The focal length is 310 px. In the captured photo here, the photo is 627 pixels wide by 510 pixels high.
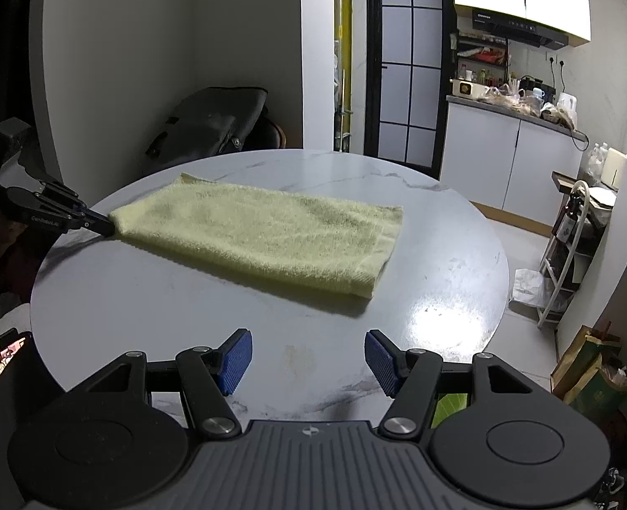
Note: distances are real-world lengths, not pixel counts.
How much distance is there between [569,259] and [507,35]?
1.723 m

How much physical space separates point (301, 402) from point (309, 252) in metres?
0.134

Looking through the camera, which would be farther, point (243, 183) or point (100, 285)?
point (243, 183)

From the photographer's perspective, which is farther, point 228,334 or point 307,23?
point 307,23

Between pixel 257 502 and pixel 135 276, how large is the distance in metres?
0.259

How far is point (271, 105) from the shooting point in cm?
92.2

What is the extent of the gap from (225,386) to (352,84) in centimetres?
268.8

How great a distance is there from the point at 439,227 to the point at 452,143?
1.771m

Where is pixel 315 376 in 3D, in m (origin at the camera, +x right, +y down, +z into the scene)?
(0.001, 0.070, 0.167)

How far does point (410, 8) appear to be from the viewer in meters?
1.778

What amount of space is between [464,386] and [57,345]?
26.1 cm

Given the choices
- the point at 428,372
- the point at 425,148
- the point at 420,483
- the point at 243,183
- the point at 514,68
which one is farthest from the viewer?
the point at 425,148

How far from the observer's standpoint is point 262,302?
0.219 m

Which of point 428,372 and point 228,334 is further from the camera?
point 228,334

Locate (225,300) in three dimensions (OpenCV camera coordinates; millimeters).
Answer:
(-66, 33, 222)

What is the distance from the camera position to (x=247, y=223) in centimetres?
31.0

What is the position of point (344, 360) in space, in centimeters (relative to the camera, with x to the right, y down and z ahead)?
(1.9, 6.3, 17.8)

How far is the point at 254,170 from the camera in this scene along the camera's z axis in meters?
0.477

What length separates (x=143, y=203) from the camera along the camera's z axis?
0.367 meters

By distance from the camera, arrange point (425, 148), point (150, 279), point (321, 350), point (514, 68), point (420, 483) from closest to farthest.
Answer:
point (420, 483), point (321, 350), point (150, 279), point (514, 68), point (425, 148)

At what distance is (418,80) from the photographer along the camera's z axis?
2103 millimetres

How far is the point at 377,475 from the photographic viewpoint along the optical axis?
41mm

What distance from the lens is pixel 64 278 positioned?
239mm
